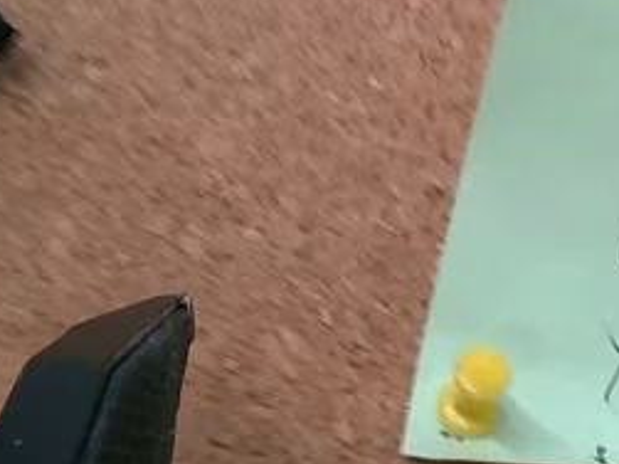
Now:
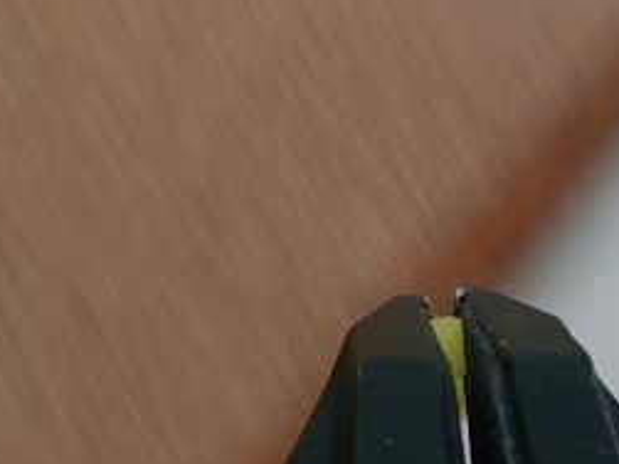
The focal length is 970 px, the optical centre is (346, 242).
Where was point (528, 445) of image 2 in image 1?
on the gripper
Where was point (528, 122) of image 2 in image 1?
out of view
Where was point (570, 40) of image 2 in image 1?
out of view
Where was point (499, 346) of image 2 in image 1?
on the gripper
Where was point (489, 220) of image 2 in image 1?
out of view
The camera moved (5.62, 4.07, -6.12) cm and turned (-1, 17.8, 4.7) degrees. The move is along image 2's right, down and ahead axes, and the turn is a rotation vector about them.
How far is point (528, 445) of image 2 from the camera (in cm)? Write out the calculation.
Match in image 1: it moves with the camera, so can't triangulate
Estimated depth ≈ 6.9 cm
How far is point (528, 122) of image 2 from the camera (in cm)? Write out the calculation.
Match in image 1: out of view, so can't triangulate
Estimated depth ≈ 23.6 cm
